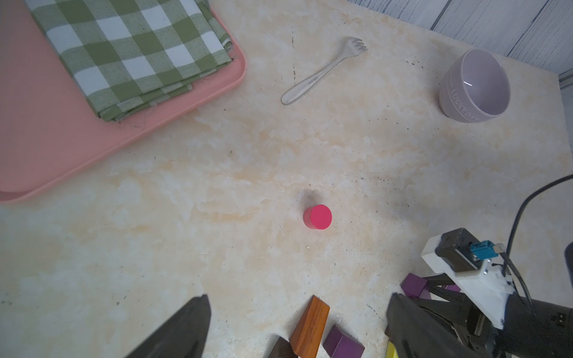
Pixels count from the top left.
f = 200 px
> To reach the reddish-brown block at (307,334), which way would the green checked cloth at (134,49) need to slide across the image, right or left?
Right.
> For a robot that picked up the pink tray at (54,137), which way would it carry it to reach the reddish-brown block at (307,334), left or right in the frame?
Right.
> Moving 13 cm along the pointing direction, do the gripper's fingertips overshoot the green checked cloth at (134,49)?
No.
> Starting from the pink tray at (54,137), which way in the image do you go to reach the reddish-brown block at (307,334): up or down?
Down.
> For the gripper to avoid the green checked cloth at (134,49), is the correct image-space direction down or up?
Down.
